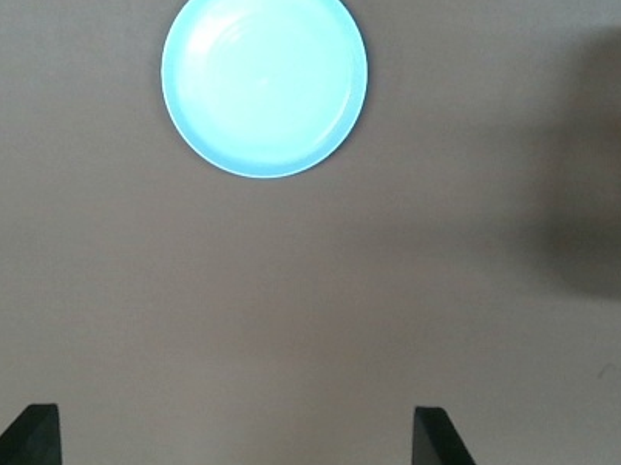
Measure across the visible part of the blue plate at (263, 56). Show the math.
Physical size ≈ 18.5 cm
Opposite edges: (162, 72), (366, 72)
Size in the image = 366 - 162 = 204 px
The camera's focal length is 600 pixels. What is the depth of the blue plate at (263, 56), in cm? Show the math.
Distance = focal length × physical size / size in the image = 600 × 18.5 / 204 = 54.4 cm
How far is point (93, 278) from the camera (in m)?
0.613
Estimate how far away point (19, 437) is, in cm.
13.0
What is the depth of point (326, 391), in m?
0.629
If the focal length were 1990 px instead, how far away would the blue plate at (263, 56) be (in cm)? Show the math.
Distance = focal length × physical size / size in the image = 1990 × 18.5 / 204 = 180.5 cm
